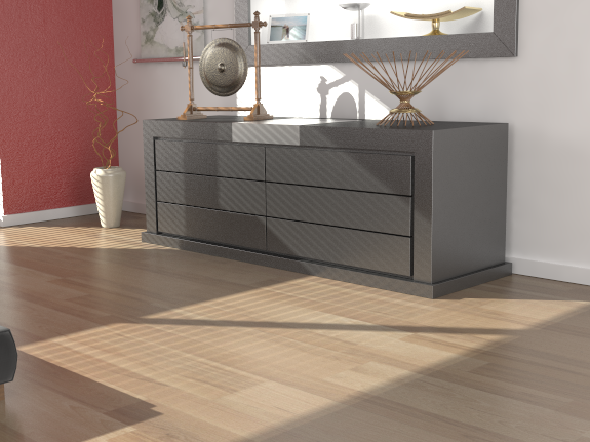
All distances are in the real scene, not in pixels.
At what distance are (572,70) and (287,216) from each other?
1.24m

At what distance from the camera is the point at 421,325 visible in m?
2.98

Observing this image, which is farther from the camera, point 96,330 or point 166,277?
point 166,277

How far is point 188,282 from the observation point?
3.61 m

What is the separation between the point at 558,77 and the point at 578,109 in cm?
14

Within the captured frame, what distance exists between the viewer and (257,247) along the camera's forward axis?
395cm

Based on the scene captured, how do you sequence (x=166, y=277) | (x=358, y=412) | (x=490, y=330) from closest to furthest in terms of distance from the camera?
(x=358, y=412) < (x=490, y=330) < (x=166, y=277)

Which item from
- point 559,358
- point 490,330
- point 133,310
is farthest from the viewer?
point 133,310

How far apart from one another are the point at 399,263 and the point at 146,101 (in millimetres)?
2399

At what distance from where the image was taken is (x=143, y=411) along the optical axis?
2.23 meters

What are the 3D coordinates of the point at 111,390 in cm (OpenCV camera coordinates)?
(-49, 45, 238)

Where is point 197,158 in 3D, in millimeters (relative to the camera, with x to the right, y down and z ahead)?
(-448, -287, 4157)

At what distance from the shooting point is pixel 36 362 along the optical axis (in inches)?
103

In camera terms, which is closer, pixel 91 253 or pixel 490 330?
pixel 490 330

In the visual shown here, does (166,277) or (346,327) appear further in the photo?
(166,277)

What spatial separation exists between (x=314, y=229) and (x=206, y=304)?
64 centimetres

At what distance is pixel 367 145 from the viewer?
3.46m

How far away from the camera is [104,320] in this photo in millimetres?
3060

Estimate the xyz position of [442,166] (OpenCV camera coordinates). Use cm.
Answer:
(53, -20, 331)

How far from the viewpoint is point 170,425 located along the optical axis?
2.14 metres

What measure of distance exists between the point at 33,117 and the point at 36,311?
2178 mm

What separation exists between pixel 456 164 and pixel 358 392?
127 cm

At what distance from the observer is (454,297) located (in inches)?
131
